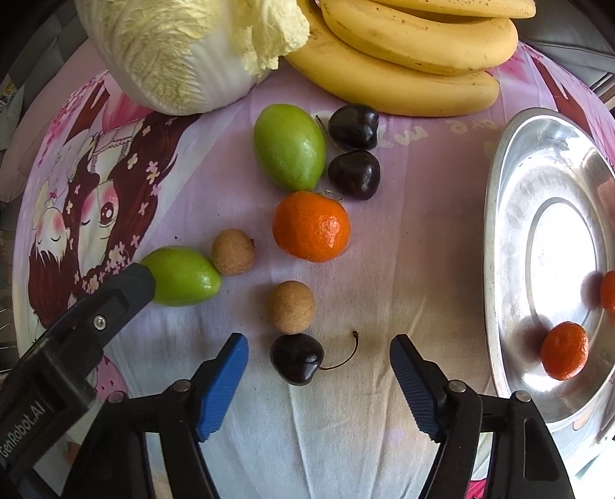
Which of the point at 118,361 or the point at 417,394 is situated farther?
the point at 118,361

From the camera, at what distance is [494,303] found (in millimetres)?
88

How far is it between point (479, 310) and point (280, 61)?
0.23 meters

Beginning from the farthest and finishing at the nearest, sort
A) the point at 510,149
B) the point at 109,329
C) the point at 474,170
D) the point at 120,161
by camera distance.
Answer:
1. the point at 120,161
2. the point at 474,170
3. the point at 510,149
4. the point at 109,329

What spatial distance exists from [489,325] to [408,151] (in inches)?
4.32

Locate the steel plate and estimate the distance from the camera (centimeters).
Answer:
(513, 197), 11.9 centimeters

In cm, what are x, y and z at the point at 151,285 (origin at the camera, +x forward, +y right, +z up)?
(9.7, -7.3, -1.5)

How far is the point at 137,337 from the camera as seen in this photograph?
143 millimetres

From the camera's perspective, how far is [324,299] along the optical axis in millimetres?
130

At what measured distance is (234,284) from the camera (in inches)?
5.41

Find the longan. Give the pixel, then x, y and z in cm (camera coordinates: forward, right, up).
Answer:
(293, 306), at (11.6, -0.7, -2.7)

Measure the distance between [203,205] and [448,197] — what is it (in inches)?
5.95

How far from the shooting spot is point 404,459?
0.11m

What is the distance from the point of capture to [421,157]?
0.13 meters

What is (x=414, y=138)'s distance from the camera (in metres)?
0.14

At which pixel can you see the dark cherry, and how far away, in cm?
(296, 358), 11.2 cm

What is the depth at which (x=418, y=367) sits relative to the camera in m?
0.08

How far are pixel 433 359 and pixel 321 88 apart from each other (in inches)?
7.40

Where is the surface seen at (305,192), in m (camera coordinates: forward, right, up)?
(0.115, -0.001, 0.027)

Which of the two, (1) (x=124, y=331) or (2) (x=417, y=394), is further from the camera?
(1) (x=124, y=331)
